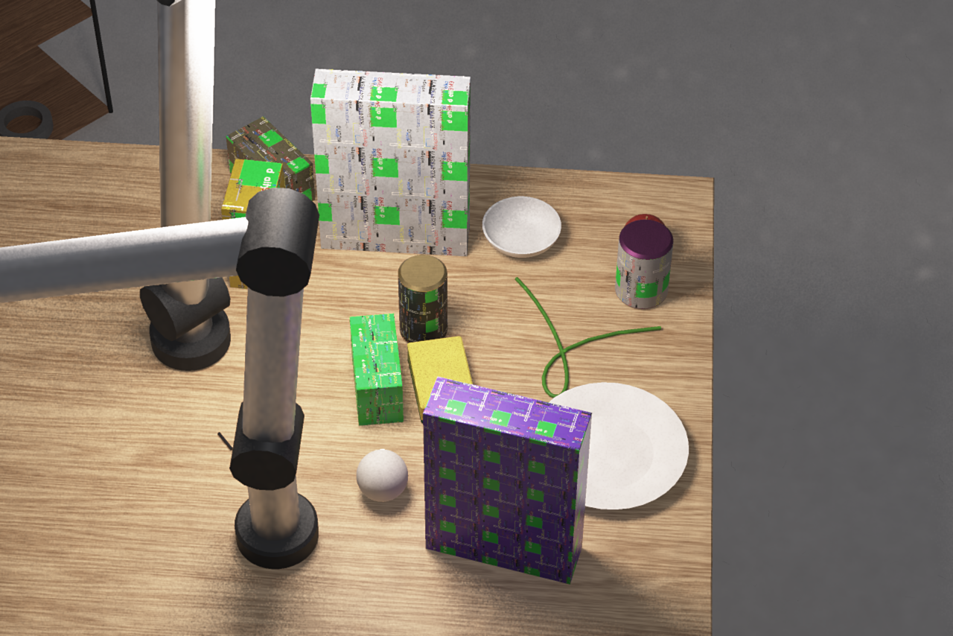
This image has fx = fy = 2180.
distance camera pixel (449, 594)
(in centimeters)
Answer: about 272 centimeters
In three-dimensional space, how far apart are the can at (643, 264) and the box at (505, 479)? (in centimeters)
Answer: about 48 centimeters
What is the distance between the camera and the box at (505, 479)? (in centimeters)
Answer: about 260 centimeters
